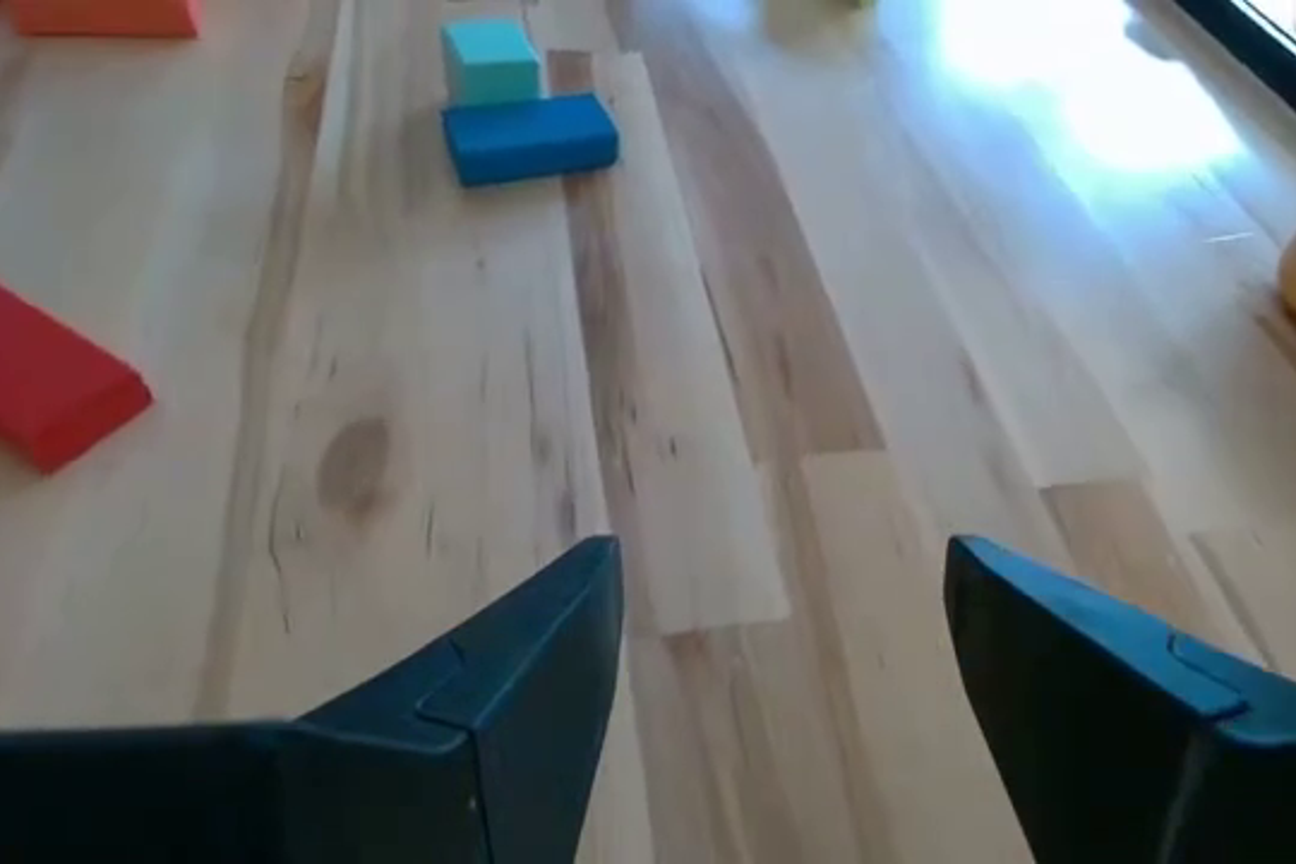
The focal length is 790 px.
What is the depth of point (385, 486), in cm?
20.7
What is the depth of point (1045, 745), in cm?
8.0
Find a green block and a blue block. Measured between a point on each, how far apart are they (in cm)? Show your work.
Green block: at (490, 51), depth ≈ 28.6 cm
Blue block: at (548, 135), depth ≈ 28.6 cm
Offset across the image ≈ 3.8 cm
Depth offset = 28.6 − 28.6 = 0.0 cm
Total distance = √(offset across the image² + depth offset²) = √(3.8² + 0.0²) = 3.8 cm
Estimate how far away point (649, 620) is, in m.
0.197
